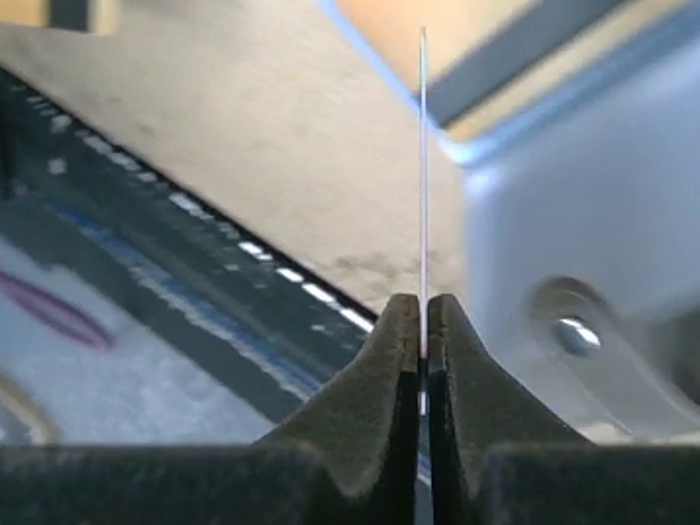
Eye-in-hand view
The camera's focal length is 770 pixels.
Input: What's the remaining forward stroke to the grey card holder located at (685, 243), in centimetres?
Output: 0.9
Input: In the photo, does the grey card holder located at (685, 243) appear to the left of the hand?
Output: no
